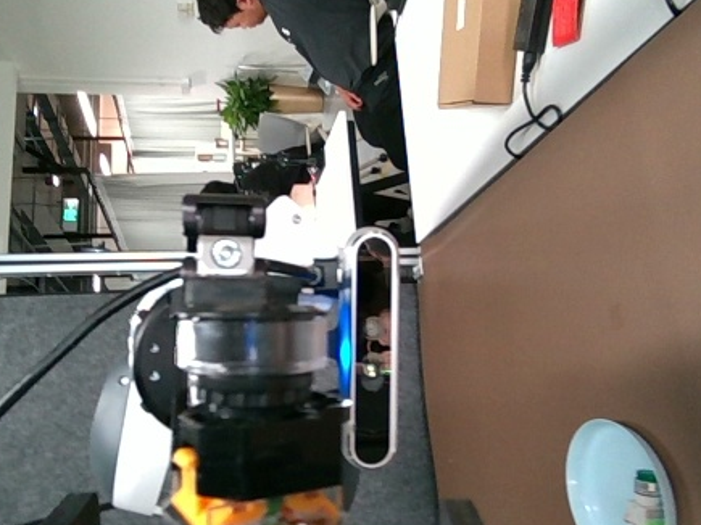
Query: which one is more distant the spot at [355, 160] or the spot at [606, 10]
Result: The spot at [355, 160].
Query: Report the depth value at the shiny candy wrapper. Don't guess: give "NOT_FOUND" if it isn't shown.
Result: NOT_FOUND
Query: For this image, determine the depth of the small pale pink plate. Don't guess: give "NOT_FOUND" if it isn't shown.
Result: NOT_FOUND
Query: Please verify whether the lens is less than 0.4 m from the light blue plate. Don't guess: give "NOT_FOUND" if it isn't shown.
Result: No.
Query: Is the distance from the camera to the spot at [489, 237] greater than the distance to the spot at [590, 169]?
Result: Yes.
